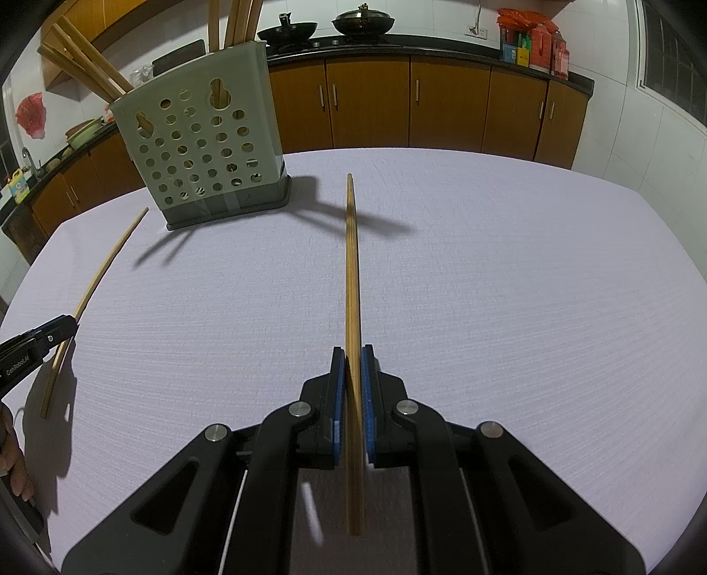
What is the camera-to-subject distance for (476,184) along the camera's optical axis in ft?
0.805

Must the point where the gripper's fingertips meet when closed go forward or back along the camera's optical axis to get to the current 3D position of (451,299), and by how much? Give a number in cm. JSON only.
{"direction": "forward", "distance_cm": 2.7}

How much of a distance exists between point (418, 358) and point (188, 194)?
0.753 ft

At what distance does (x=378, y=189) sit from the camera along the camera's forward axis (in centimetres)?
24.0

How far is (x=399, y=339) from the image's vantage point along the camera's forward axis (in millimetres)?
141

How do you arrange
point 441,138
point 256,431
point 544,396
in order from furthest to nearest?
1. point 441,138
2. point 544,396
3. point 256,431

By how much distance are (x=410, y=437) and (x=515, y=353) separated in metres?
0.095

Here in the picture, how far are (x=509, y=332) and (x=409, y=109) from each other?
132.0 cm

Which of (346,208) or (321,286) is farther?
(346,208)

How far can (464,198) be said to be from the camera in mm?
227

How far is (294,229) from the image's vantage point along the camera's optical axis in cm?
20.8

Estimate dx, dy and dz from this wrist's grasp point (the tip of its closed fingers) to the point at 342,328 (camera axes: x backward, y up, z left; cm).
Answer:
(-1.9, 1.4, 0.7)

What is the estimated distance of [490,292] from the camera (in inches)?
6.20

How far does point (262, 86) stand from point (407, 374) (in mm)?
215

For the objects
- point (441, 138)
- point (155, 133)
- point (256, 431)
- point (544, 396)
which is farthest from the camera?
point (441, 138)

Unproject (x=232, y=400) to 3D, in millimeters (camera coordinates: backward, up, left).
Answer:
(-122, -58, 62)

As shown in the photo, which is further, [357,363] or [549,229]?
[549,229]

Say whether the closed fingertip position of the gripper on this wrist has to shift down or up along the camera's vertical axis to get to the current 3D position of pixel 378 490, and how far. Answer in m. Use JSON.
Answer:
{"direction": "down", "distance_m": 0.050}

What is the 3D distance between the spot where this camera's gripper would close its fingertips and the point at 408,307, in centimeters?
4.7

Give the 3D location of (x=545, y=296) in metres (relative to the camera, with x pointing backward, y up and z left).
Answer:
(-0.152, -0.006, -0.130)

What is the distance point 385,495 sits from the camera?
0.297ft

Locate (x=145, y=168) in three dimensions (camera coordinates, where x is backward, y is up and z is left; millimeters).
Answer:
(-172, 105, 185)

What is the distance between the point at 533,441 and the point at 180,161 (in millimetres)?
306

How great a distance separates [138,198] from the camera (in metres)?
0.296

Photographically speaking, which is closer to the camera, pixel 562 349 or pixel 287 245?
pixel 562 349

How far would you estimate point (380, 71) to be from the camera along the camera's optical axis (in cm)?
94.9

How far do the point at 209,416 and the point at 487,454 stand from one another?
0.416ft
